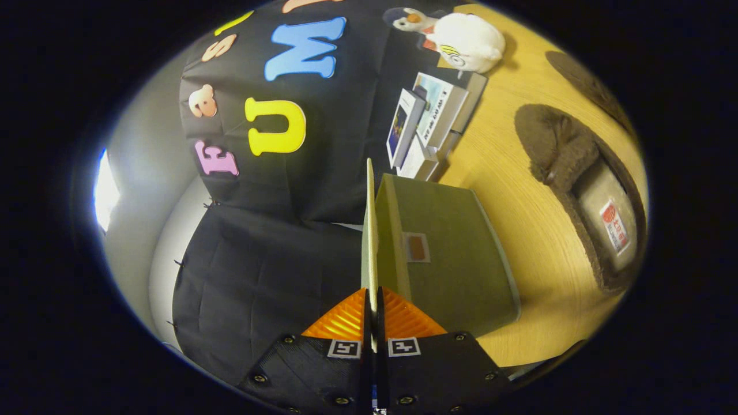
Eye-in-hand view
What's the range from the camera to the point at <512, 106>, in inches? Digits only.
7.5

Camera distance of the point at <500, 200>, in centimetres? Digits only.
25.7

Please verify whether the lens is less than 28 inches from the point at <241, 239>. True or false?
False.

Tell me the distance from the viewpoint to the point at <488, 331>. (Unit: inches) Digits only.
6.1

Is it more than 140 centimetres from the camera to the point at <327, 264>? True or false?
False.

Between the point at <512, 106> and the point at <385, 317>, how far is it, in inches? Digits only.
14.0

